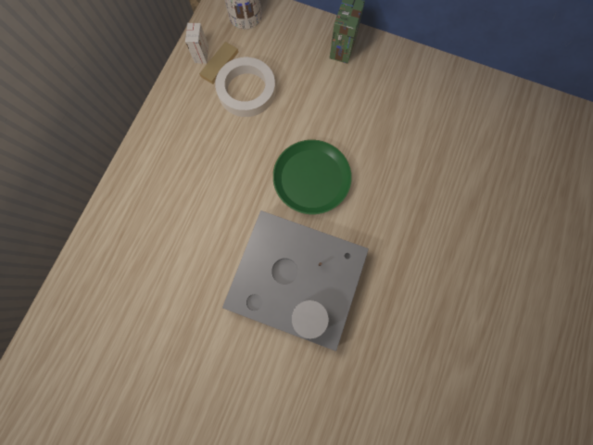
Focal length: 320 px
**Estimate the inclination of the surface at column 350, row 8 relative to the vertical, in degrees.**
90

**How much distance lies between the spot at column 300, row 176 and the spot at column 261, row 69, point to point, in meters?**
0.22

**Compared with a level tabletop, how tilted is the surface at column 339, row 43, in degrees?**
90

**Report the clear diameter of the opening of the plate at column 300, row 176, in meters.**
0.13

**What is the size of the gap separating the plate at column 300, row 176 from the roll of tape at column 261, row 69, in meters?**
0.09

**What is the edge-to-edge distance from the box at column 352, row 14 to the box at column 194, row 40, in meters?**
0.24

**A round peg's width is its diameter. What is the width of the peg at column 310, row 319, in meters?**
0.05

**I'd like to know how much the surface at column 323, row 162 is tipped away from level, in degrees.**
0

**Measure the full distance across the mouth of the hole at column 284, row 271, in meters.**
0.04

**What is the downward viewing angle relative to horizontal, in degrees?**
78

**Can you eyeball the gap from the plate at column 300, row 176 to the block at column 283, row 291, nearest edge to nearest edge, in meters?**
0.02

